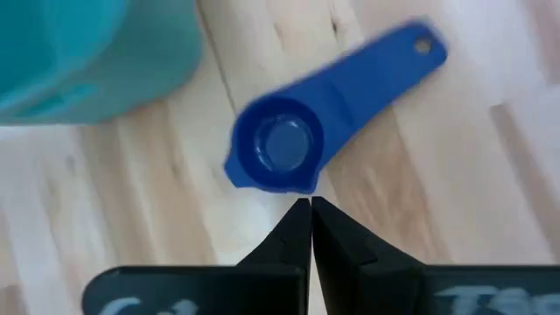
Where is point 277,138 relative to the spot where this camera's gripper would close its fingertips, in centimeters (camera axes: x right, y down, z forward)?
(-1.3, -3.2, 5.6)

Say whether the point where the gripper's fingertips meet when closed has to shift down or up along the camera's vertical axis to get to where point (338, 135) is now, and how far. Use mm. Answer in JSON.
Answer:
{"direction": "up", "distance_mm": 33}

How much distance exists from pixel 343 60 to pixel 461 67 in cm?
6.2

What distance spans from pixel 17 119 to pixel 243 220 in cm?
13.2

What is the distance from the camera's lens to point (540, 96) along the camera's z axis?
14.0cm

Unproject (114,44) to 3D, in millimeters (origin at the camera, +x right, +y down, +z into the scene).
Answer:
(-69, -48, 115)

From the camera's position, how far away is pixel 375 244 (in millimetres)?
67

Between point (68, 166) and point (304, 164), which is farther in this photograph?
point (68, 166)

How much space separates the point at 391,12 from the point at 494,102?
0.240ft

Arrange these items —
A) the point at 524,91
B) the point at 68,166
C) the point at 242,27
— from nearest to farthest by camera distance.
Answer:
the point at 524,91
the point at 242,27
the point at 68,166

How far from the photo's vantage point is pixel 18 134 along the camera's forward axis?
9.06 inches

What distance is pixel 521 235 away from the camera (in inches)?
5.57

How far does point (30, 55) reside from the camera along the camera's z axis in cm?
19.8

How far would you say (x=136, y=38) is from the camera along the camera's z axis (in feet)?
0.405

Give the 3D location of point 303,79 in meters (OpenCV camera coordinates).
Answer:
(0.012, -0.046, 0.160)

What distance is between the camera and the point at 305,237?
0.235 feet

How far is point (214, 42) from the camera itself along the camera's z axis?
185 millimetres

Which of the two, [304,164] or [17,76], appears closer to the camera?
[304,164]

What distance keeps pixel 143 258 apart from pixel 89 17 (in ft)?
0.590

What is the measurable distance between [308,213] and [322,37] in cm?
12.1

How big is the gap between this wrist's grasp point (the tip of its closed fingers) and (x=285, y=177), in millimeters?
54

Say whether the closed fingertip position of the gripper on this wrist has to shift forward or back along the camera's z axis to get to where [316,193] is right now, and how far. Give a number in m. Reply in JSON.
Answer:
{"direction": "forward", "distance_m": 0.058}

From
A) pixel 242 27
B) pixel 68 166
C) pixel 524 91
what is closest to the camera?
pixel 524 91

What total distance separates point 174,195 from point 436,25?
0.619ft

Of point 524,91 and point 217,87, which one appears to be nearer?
point 524,91

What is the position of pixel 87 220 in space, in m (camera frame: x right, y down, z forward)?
(-0.148, 0.045, 0.212)

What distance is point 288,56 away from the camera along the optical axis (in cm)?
17.3
